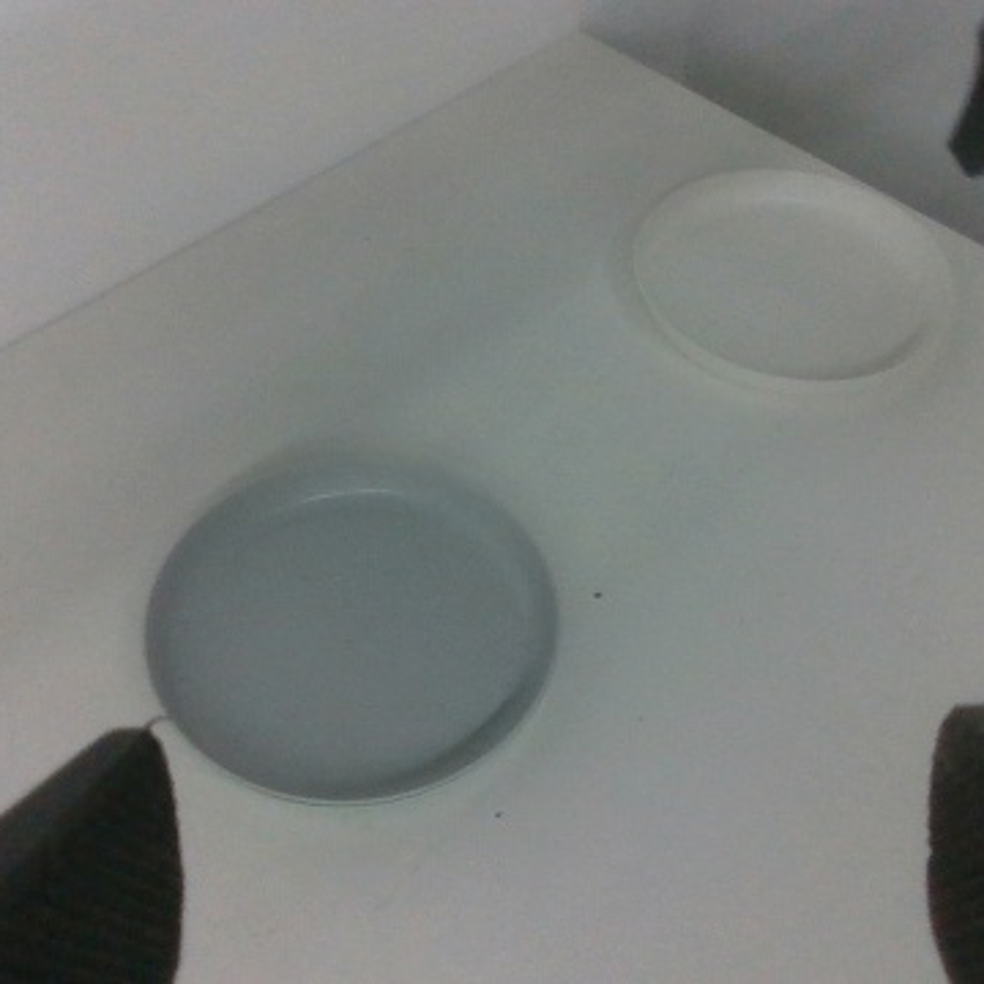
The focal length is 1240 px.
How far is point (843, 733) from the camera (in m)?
0.556
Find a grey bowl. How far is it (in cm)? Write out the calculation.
Pixel: (353, 627)
Opposite edges: (217, 762), (483, 495)
Size in the image = √((483 - 217)² + (762 - 495)²) = 377 px
True size ≈ 18.5 cm
Depth = focal length × true size / size in the image = 1240 × 18.5 / 377 = 60.8 cm
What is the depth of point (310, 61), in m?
0.741
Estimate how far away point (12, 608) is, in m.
0.601
